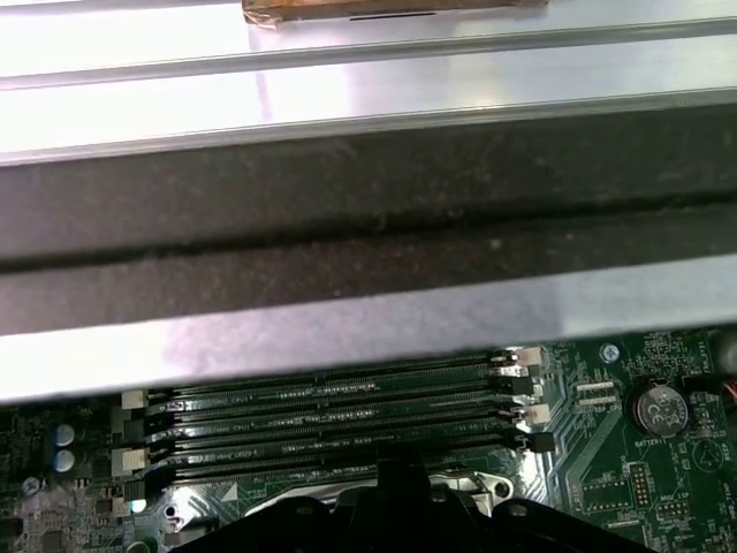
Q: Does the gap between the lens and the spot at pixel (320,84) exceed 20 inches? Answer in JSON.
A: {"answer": false}
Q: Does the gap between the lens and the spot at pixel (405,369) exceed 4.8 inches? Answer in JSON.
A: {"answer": true}
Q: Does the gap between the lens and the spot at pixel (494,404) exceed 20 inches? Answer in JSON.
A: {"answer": false}
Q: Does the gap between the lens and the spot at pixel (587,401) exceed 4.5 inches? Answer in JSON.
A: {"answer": true}
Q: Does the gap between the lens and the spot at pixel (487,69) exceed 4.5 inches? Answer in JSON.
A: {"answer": true}
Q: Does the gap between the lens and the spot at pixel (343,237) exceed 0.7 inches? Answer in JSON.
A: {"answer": true}
